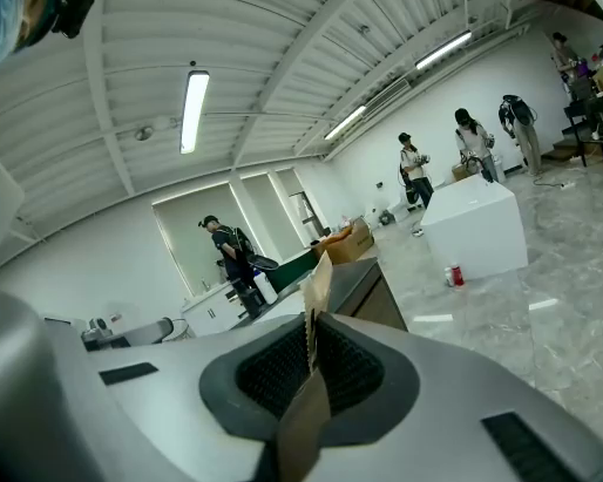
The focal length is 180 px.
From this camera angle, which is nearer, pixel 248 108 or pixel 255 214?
pixel 248 108

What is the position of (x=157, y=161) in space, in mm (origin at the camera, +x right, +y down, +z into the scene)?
(-2308, -1213, 2246)

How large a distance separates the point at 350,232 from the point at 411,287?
1813 millimetres

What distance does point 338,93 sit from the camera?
8.790ft

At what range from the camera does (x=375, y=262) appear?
685mm

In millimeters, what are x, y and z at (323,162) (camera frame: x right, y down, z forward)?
(657, -2433, 5135)

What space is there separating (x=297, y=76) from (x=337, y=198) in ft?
11.422

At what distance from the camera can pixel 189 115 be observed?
1.453 meters

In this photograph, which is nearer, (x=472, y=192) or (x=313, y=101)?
(x=472, y=192)

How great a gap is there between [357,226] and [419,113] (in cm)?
311.9

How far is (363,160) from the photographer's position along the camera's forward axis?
4.471 m

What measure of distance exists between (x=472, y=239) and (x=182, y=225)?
395.1 centimetres

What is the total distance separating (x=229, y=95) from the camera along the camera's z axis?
1.829 metres

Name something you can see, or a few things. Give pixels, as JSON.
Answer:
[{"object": "tube", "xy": [317, 289]}]

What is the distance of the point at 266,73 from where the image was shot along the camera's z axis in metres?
1.705

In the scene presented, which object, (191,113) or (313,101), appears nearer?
(191,113)

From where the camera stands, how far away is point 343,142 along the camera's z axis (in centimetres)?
439.0

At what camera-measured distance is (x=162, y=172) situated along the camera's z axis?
2.563 metres
